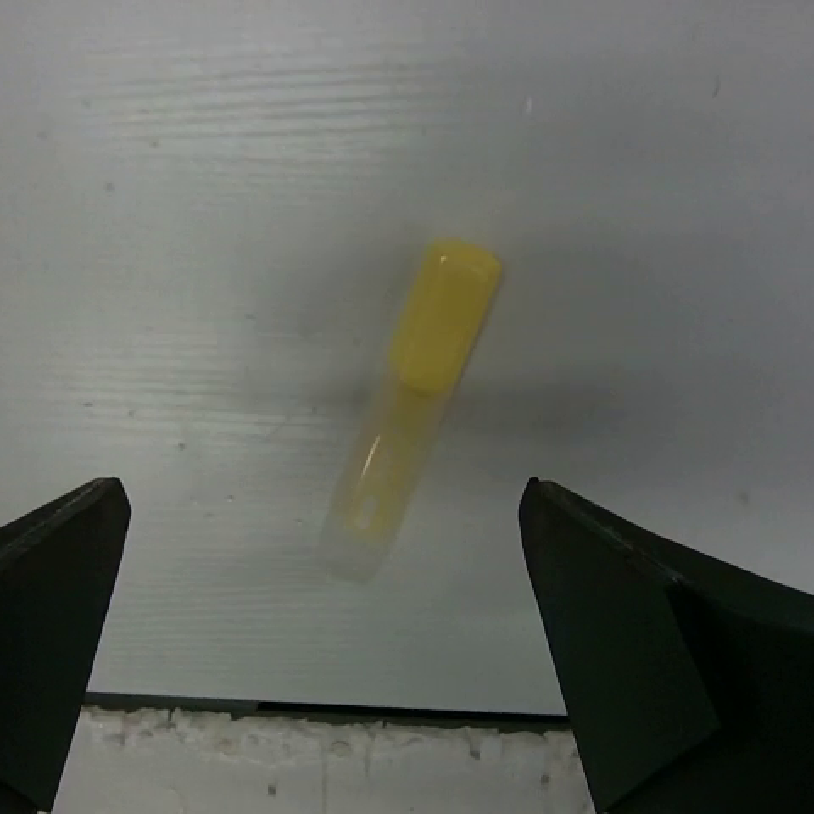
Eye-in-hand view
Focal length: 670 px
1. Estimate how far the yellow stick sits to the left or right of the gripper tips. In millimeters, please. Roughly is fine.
30 millimetres right
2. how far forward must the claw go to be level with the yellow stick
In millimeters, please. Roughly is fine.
62 millimetres
